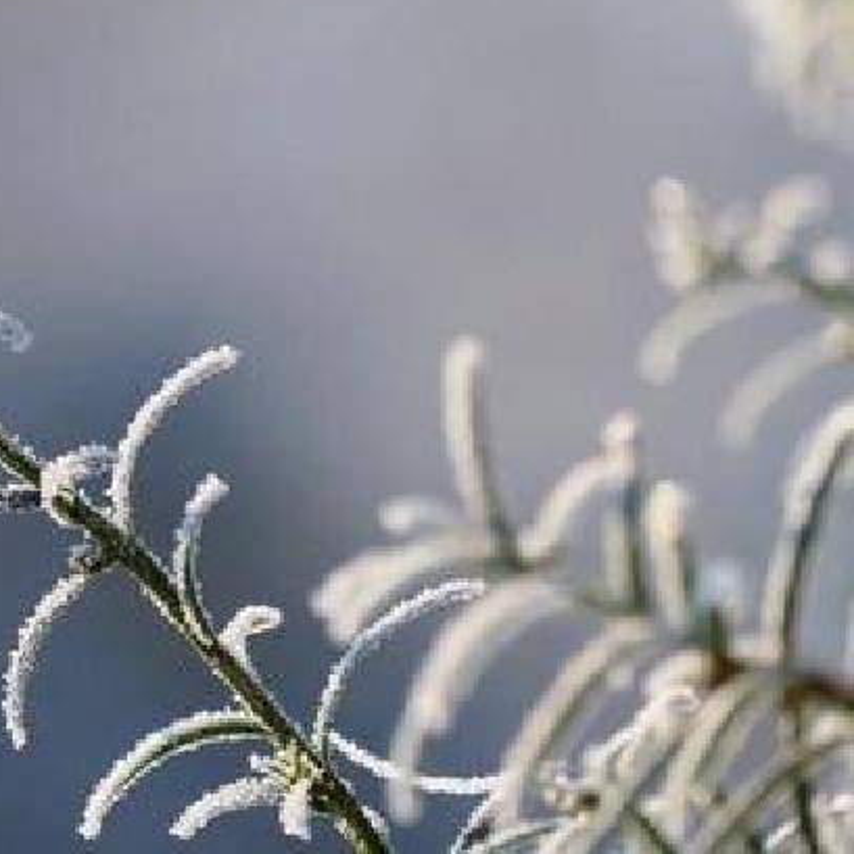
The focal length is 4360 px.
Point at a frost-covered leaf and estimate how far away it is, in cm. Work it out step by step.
Location: (155, 418)
Edges: (109, 500), (218, 347)
Size in the image = sqrt((218 - 109)^2 + (500 - 347)^2) = 188 px
True size ≈ 1.8 cm
Distance from the camera = focal length * true size / size in the image = 4360 * 1.8 / 188 = 41.7 cm
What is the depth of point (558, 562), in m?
0.34
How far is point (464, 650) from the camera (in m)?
0.33
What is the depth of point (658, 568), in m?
0.34
